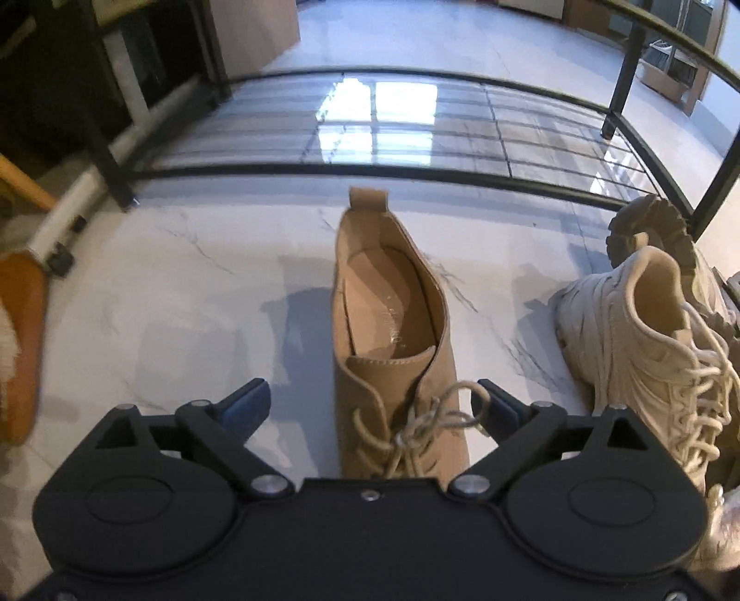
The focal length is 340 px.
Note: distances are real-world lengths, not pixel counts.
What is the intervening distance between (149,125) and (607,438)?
24.61 inches

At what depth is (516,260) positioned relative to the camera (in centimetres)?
31.4

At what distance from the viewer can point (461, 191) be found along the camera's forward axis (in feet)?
1.21

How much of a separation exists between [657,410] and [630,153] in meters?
0.54

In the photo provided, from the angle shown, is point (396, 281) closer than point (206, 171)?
Yes

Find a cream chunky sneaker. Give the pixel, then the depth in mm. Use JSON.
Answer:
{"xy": [648, 333], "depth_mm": 166}

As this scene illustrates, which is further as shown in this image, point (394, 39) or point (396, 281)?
point (394, 39)

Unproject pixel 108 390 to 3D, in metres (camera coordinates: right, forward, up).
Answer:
(-0.247, 0.247, -0.080)

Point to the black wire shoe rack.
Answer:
(416, 171)

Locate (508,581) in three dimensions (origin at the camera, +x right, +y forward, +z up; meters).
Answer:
(0.019, 0.034, -0.039)

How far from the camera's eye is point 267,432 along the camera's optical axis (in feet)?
0.77

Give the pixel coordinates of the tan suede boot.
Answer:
(393, 324)

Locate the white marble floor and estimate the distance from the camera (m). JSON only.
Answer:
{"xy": [185, 287], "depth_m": 0.307}

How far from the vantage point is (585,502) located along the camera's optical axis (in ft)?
0.15

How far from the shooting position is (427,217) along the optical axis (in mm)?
346

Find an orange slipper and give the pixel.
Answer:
(21, 342)

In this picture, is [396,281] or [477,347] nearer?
[396,281]

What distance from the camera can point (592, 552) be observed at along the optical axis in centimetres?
3.4

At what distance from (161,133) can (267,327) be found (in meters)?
0.40

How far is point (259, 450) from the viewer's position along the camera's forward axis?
22.6 cm

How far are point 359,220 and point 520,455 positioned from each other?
0.14m

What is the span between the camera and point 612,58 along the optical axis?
1.00 metres
